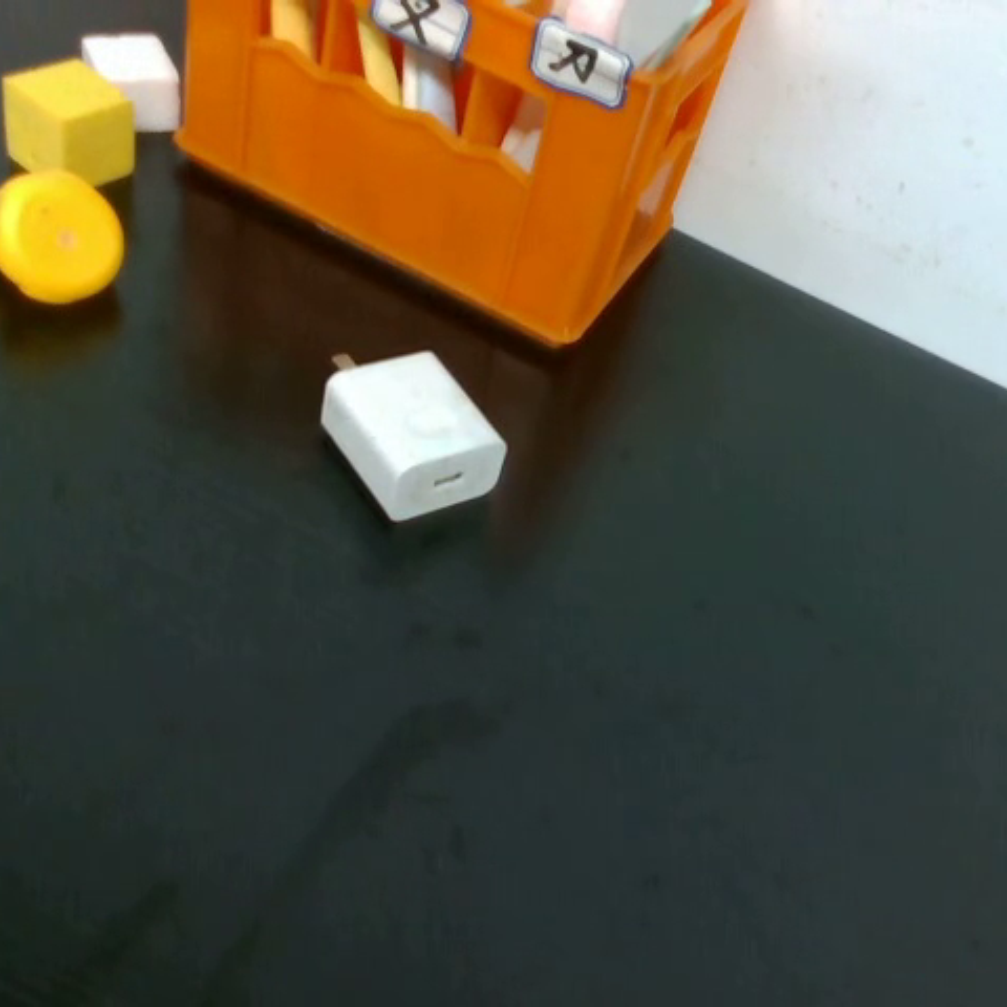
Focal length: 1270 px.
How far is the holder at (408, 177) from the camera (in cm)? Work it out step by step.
Actual size ≈ 21.0 cm
Opposite edges: (217, 173), (684, 173)
Size in the image = 684 − 217 = 467 px
Depth = focal length × actual size / size in the image = 1270 × 21.0 / 467 = 57.1 cm
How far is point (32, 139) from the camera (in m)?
0.51
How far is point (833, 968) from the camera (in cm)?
40.2
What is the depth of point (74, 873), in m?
0.35
